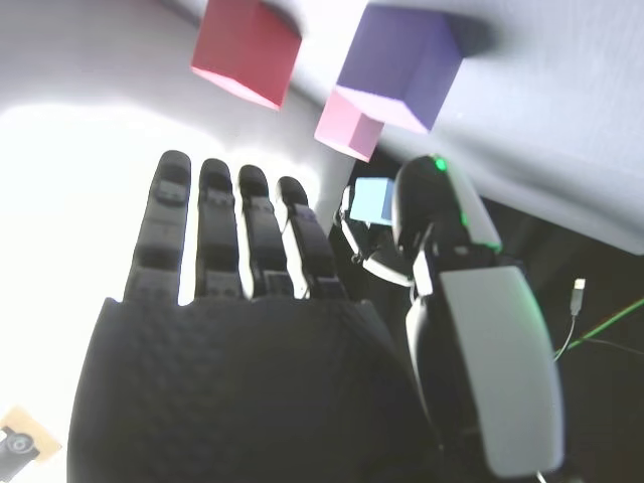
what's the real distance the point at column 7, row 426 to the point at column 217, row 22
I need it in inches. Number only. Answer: 16.8
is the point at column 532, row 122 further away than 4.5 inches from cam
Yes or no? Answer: yes
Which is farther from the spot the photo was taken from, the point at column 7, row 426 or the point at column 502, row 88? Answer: point at column 7, row 426
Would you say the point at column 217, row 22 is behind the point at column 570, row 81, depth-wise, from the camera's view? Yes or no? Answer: yes
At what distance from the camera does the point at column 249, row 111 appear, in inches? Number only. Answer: 18.9
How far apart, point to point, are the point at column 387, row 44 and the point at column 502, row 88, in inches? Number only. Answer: 3.7
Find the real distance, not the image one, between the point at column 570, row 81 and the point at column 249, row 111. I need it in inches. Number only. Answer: 16.4
